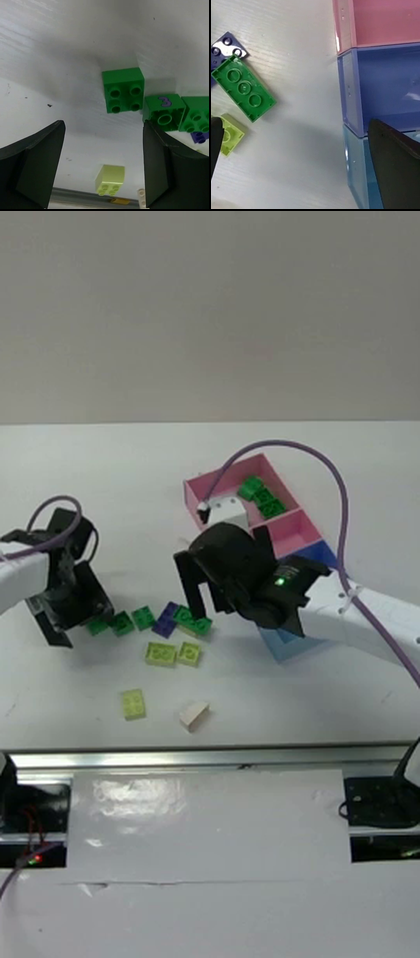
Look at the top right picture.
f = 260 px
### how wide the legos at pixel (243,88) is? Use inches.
1.2 in

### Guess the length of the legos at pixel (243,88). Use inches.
2.5 in

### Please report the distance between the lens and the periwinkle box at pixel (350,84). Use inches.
8.8 in

